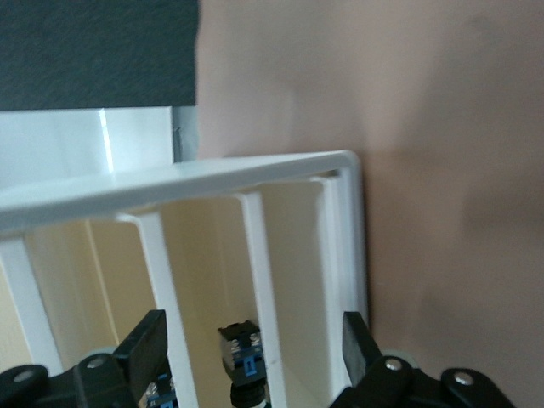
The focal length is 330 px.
Does the direction the gripper faces take it within 3 cm of the black-bodied button at column 242, row 357? no
How far must the jaws travel forward to reach the level of the black-bodied button at column 242, row 357? Reply in plain English. The black-bodied button at column 242, row 357: 8.7 cm.
